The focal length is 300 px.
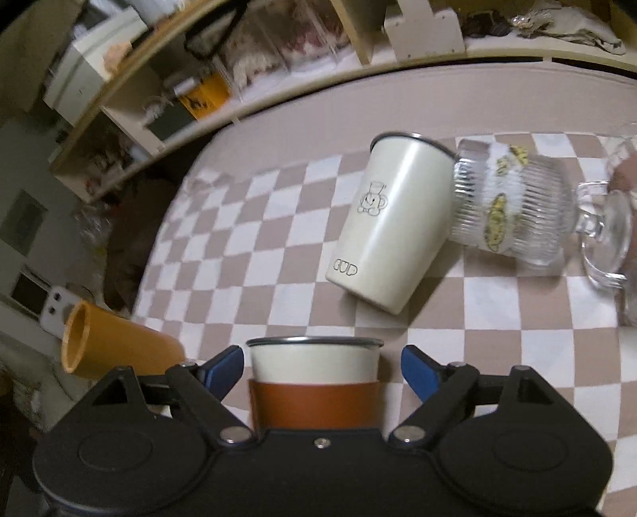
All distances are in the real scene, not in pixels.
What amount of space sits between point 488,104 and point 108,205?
4.831 feet

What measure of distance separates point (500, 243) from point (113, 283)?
111.0cm

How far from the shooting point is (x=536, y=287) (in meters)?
0.170

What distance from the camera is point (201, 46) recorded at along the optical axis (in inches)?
19.09

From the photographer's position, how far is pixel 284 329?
0.808 ft

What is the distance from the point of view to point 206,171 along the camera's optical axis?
1.600 feet

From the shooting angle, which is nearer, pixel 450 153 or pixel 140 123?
pixel 450 153

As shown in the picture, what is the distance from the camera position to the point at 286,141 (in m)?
0.460

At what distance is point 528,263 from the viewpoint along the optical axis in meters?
0.178

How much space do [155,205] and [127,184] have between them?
0.301 metres

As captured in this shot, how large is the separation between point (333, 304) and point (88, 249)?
4.880 ft

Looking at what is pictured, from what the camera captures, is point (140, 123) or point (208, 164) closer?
point (208, 164)

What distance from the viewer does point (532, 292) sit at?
169mm

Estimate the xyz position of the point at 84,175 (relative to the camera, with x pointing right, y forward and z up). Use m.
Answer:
(-1.192, 1.048, 0.499)

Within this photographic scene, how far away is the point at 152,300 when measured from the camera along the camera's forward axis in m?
0.352

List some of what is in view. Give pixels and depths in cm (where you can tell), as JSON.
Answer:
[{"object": "plain cream cup", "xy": [392, 226], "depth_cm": 17.0}, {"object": "orange cup", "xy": [116, 345], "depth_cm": 20.8}, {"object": "checkered cloth", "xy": [239, 246], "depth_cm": 31.6}, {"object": "ribbed glass goblet", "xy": [517, 207]}]

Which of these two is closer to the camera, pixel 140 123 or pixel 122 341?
pixel 122 341

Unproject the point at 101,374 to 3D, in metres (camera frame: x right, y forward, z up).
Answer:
(-0.196, 0.195, -0.087)
